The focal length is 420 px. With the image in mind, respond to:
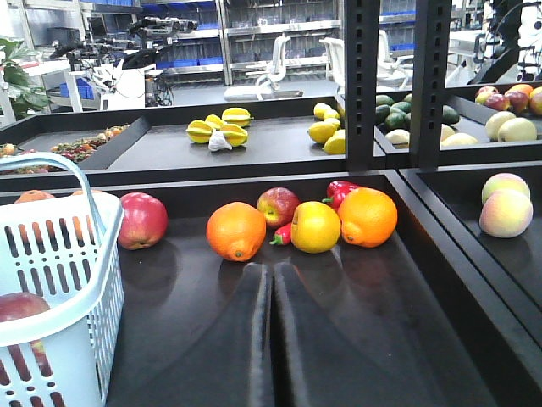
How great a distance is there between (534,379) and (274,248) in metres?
0.414

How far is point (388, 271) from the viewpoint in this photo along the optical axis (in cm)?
61.7

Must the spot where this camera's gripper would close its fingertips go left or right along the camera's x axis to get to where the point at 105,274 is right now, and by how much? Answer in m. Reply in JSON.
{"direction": "left", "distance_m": 0.155}

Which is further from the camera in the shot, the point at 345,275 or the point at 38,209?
the point at 345,275

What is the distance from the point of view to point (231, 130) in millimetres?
1243

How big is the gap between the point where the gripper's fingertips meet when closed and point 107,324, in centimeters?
38.7

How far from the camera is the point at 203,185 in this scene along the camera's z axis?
0.810 meters

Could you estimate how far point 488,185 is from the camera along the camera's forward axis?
74.2 cm

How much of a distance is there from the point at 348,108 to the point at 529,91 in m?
0.968

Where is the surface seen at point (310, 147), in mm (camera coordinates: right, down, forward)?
(118, -119, 1203)

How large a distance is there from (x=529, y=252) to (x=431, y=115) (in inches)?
11.43

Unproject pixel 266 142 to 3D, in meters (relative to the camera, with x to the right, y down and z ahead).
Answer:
(-0.009, -0.146, 1.291)

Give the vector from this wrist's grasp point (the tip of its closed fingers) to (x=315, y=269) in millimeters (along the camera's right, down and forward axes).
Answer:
(70, 91, 515)

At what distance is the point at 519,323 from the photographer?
1.322ft

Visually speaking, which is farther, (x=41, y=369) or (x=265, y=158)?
(x=265, y=158)

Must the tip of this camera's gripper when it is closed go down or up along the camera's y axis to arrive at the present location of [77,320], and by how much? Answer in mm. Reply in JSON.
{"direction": "down", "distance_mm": 81}

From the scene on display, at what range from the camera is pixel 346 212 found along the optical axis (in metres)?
0.664

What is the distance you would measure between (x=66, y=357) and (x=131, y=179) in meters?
0.597

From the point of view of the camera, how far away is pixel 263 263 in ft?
2.176

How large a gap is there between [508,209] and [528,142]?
0.332 meters

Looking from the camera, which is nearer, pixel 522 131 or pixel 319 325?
pixel 319 325

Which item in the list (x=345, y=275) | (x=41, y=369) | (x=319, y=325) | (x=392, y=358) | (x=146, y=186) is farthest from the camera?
(x=146, y=186)

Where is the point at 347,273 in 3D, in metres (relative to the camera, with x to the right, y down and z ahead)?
(0.116, 0.125, 0.620)

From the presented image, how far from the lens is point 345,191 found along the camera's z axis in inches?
29.48

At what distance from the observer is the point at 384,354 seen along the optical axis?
0.469 metres

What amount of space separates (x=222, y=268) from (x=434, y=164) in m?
0.455

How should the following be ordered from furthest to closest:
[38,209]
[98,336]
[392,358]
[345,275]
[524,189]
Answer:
1. [524,189]
2. [345,275]
3. [38,209]
4. [392,358]
5. [98,336]
